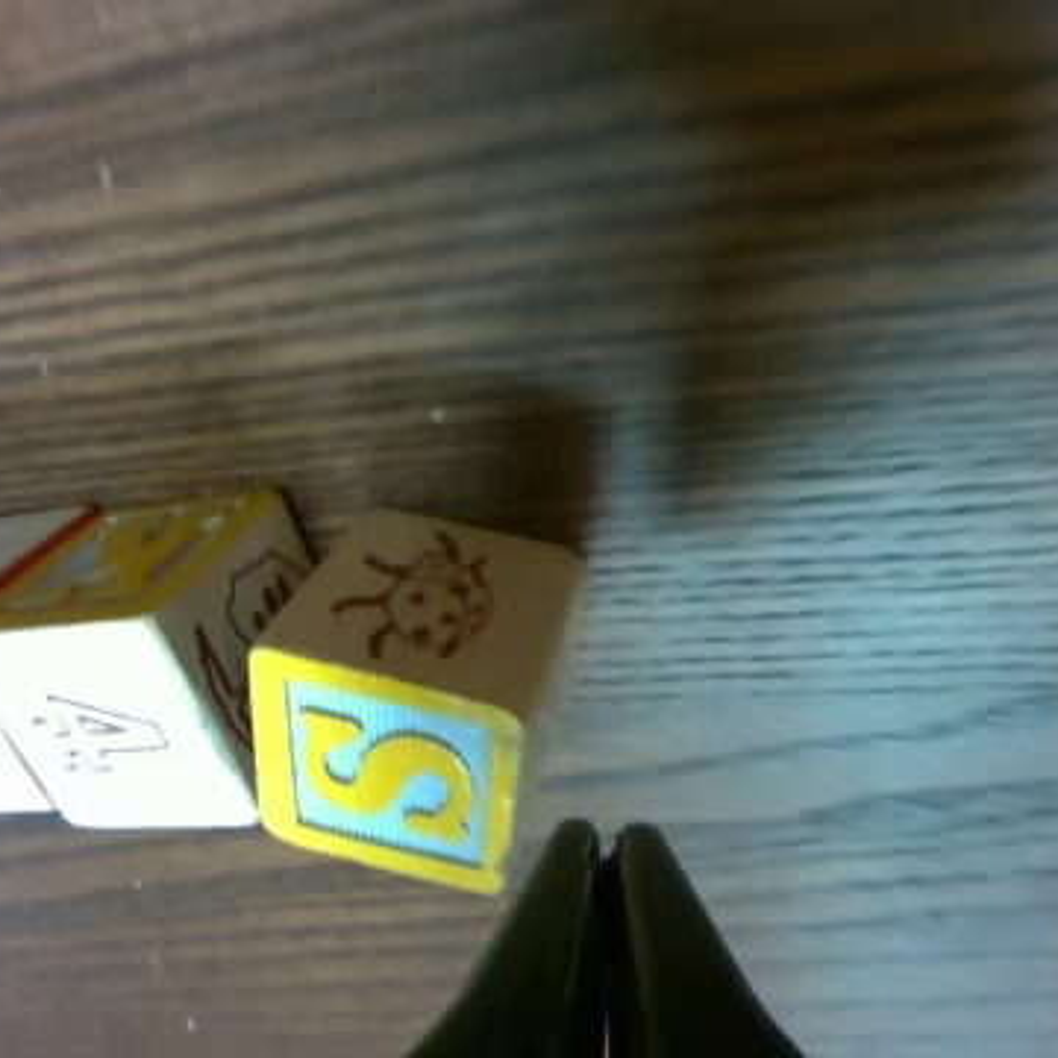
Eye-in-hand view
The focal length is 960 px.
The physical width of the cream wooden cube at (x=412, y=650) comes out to 29 millimetres.
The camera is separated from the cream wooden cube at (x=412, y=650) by 100 millimetres.
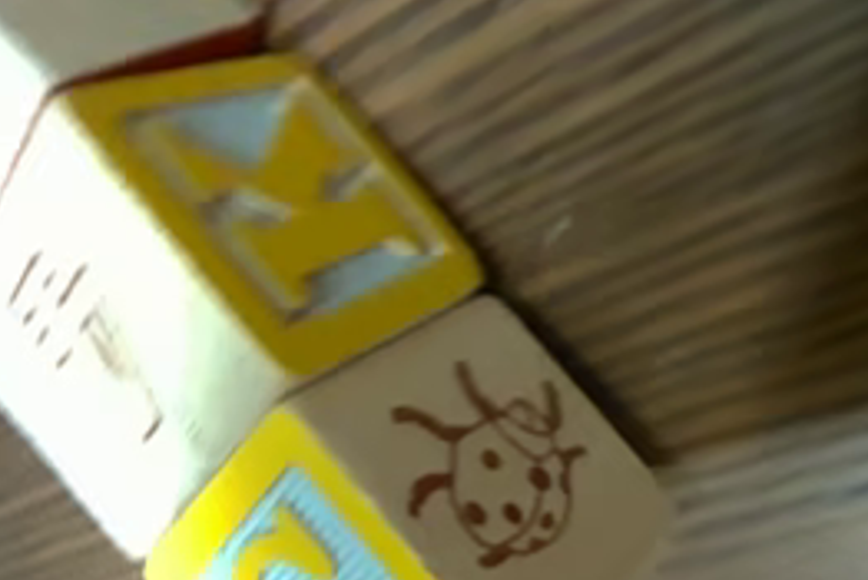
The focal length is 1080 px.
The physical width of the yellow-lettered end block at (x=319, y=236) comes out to 31 millimetres.
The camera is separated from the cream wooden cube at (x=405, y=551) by 88 millimetres.
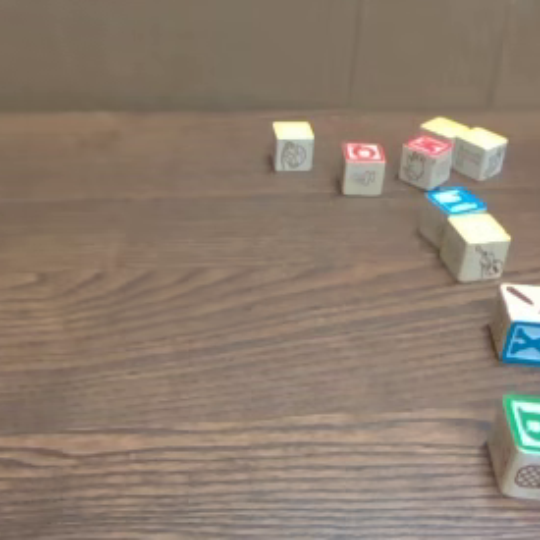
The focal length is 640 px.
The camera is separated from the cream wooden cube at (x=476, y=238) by 386 millimetres.
